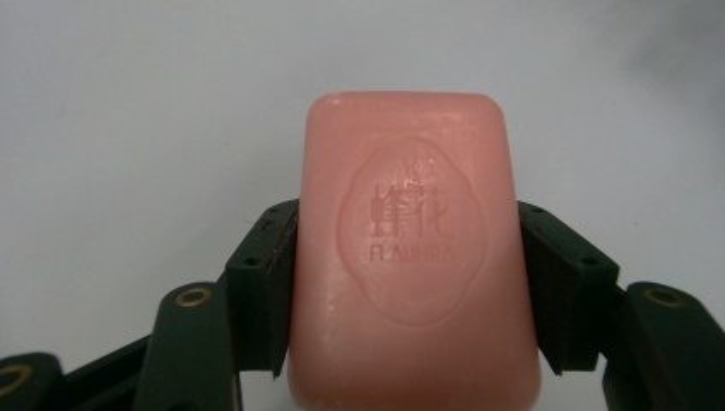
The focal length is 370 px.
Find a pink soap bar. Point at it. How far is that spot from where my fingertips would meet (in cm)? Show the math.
Where the fingertips would meet: at (394, 230), depth ≈ 11.4 cm
Pink soap bar: at (414, 339), depth ≈ 6.7 cm
Forward = object depth - fingertip depth = 6.7 - 11.4 = -4.7 cm
Right of the fingertips ≈ 0.0 cm
Down from the fingertips ≈ 1.7 cm
Distance = sqrt(forward^2 + right^2 + down^2) = sqrt((-4.7)^2 + 0.0^2 + 1.7^2) = 5.0 cm
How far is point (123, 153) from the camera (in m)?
0.160
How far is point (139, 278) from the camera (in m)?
0.138
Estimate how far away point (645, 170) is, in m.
0.156
